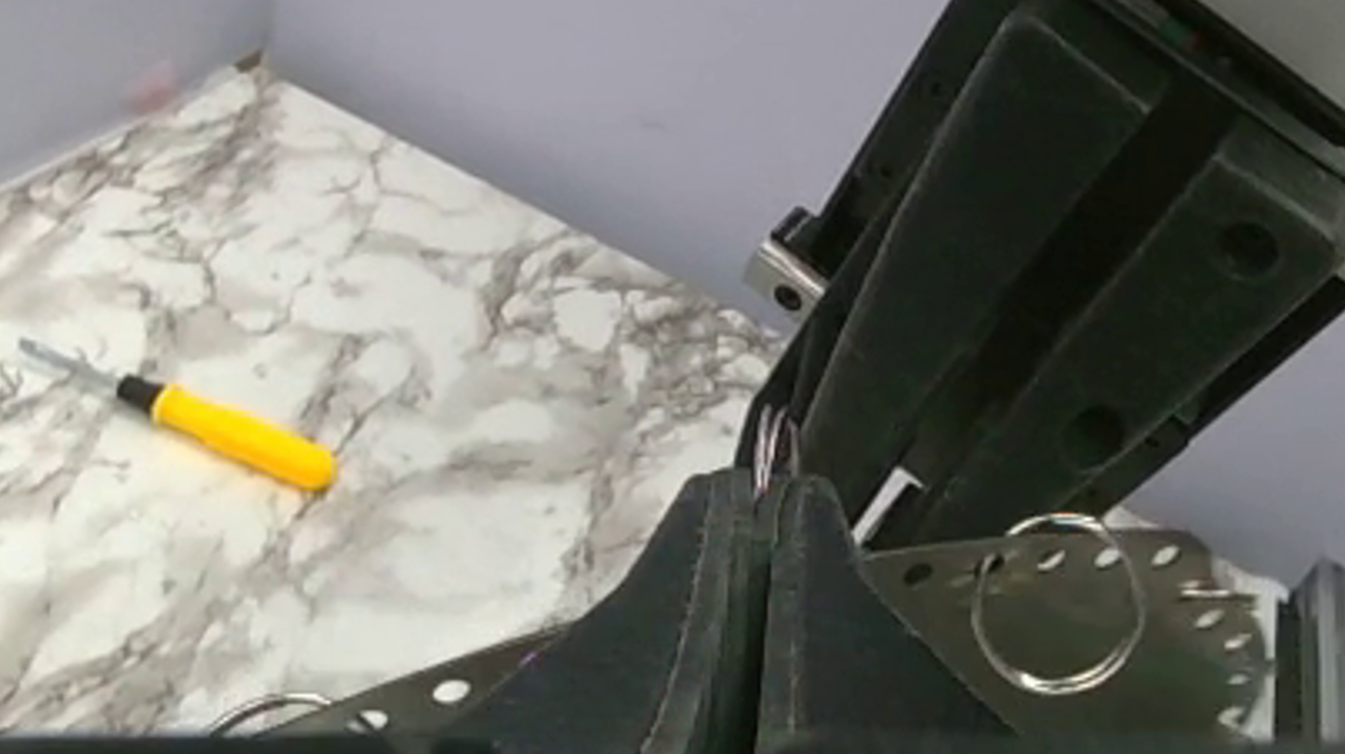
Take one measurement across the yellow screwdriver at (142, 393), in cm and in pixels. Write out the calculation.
True span ~ 15.5 cm
Edge pixels: (20, 340), (335, 477)
Apparent span = sqrt((335 - 20)**2 + (477 - 340)**2) = 344 px
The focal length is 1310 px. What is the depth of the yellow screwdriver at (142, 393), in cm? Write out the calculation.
Depth = focal length * true span / apparent span = 1310 * 15.5 / 344 = 59.0 cm
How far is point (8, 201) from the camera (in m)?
0.652
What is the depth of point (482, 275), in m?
0.740
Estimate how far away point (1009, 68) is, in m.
0.167
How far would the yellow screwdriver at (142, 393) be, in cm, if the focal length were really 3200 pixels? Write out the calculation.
Depth = focal length * true span / apparent span = 3200 * 15.5 / 344 = 144.2 cm
